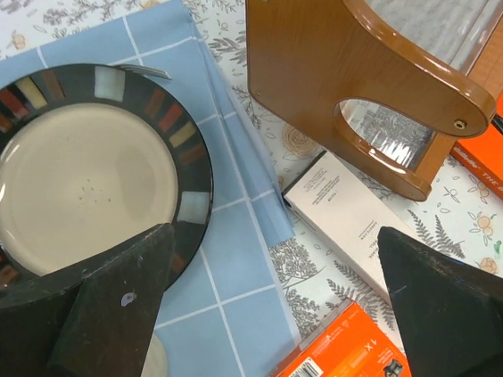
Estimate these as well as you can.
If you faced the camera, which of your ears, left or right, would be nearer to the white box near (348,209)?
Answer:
left
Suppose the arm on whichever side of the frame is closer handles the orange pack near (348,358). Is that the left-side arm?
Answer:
no
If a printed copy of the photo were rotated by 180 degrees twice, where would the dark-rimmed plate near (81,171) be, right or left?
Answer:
left
